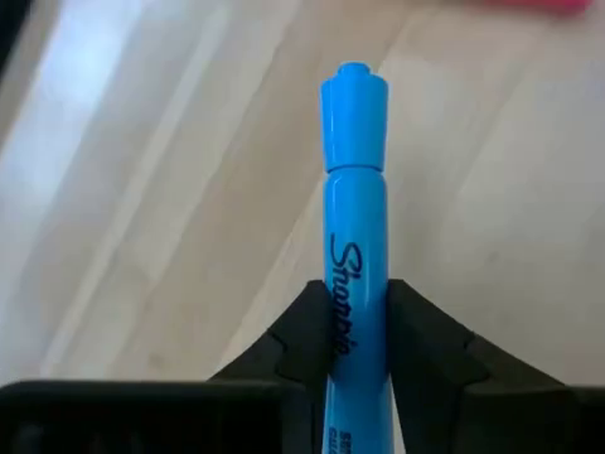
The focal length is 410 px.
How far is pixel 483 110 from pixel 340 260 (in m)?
0.08

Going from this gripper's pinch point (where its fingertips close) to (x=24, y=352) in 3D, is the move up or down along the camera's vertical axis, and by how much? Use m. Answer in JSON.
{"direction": "down", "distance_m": 0.049}

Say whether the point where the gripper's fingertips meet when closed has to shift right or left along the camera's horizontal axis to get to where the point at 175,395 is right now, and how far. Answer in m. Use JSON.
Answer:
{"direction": "left", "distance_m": 0.022}

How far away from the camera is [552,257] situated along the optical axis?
0.412 feet

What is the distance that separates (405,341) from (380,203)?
36 mm

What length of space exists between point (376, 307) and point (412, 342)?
22mm

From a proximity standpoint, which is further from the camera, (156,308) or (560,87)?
(156,308)

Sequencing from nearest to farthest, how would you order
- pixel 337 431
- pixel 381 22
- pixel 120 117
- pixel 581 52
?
pixel 337 431 < pixel 581 52 < pixel 381 22 < pixel 120 117

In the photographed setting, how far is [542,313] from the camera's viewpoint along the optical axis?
12.5 cm

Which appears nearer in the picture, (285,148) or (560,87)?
(560,87)

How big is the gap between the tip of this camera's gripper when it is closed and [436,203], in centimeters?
5.6

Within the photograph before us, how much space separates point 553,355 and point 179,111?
0.18 metres

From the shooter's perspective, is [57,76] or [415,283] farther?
[57,76]

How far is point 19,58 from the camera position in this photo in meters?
0.26

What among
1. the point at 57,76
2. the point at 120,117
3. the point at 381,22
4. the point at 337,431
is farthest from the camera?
the point at 57,76

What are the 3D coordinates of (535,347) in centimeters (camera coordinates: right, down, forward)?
(7.2, 3.7, 12.5)

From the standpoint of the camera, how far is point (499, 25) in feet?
0.46

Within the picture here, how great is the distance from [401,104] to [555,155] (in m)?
0.05

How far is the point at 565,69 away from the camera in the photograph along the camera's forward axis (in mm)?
130

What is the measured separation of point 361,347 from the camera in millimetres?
90

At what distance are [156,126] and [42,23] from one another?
12.7cm

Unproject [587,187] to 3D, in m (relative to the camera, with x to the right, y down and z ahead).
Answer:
(0.088, -0.012, 0.124)

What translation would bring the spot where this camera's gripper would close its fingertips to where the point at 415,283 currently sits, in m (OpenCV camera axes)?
(0.028, -0.001, 0.033)

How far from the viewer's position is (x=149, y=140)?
20.2 centimetres

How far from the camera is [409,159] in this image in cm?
14.8

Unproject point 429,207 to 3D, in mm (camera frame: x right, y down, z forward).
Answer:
(44, -7, 143)

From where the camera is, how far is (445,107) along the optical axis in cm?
14.4
